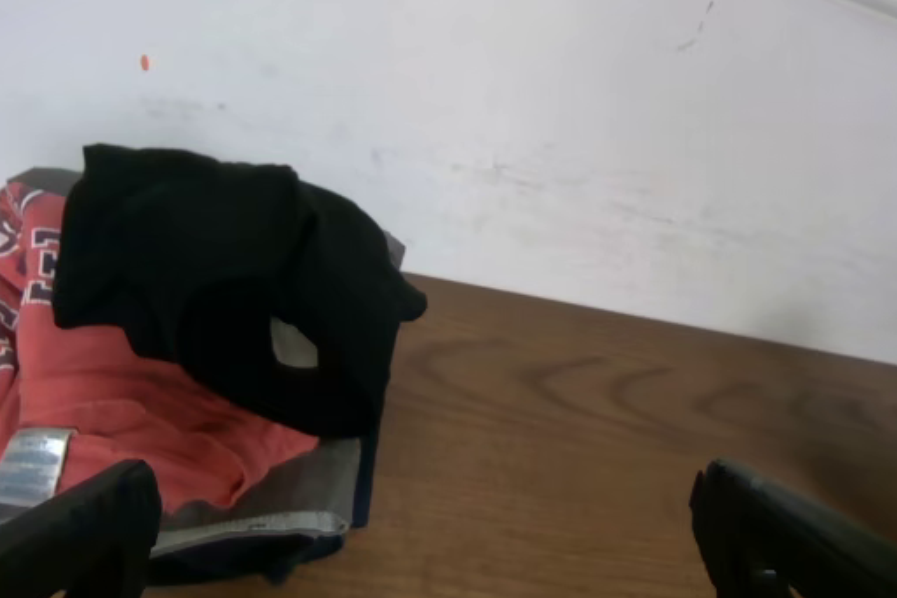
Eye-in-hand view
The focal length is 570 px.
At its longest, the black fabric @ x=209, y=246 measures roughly 0.195 m.
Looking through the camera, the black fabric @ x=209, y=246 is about 0.268 m away.
